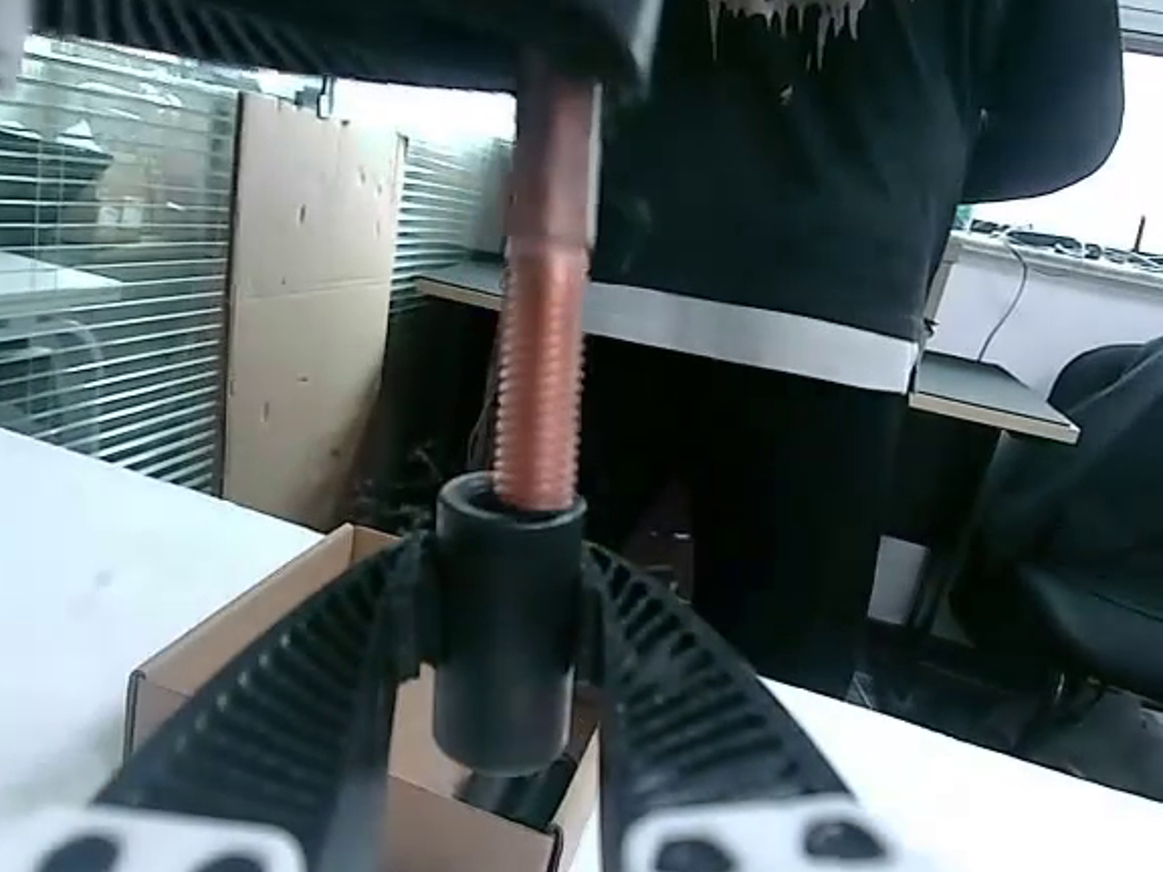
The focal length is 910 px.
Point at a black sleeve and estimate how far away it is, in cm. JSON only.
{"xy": [1052, 91], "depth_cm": 75.8}
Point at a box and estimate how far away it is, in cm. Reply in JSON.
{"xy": [491, 864], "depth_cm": 27.4}
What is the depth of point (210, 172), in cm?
101.9
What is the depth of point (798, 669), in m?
0.890
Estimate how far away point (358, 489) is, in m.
1.496
